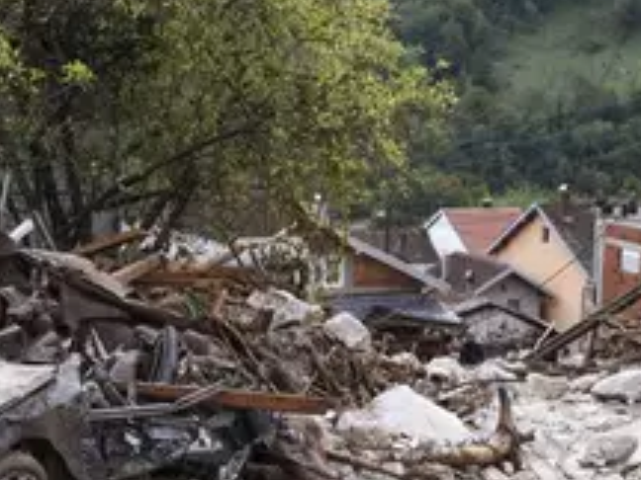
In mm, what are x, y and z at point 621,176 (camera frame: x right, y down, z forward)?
(11364, -2364, 59744)

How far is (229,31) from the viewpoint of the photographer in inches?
723

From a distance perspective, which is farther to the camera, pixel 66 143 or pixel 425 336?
pixel 425 336

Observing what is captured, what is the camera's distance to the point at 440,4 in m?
61.0

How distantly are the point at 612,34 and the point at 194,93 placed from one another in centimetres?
4968

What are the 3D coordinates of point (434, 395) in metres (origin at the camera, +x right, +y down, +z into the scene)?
(1.45, 2.00, 19.74)

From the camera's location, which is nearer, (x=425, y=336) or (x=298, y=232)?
(x=298, y=232)

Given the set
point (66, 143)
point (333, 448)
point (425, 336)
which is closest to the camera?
point (333, 448)

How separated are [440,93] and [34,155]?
5.17m

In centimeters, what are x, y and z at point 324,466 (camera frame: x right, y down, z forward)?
(4, 193, 1301)

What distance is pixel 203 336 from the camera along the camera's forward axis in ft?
43.3

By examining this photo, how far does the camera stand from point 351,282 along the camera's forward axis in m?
44.8

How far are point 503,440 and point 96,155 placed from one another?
633 centimetres

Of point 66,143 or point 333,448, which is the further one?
point 66,143

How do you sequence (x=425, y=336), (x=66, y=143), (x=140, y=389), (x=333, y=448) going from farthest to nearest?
(x=425, y=336) > (x=66, y=143) > (x=333, y=448) > (x=140, y=389)

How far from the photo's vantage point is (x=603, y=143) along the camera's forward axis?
61.2m

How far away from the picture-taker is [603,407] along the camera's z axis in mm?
21174

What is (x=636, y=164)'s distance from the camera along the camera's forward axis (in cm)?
5992

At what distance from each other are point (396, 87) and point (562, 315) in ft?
109

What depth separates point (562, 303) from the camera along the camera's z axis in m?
51.9

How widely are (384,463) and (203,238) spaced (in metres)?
6.03

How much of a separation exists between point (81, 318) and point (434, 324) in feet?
55.3

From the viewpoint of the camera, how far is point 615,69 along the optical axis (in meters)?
64.2
